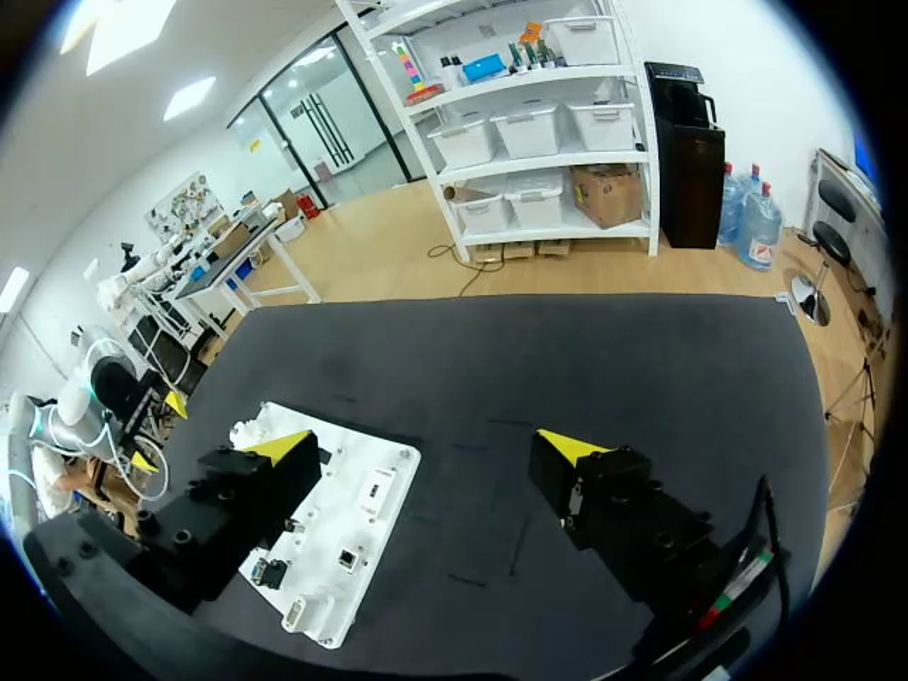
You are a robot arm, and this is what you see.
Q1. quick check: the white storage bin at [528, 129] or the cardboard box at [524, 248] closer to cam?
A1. The white storage bin is in front.

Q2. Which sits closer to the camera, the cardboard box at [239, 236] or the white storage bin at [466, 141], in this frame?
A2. Going with the white storage bin.

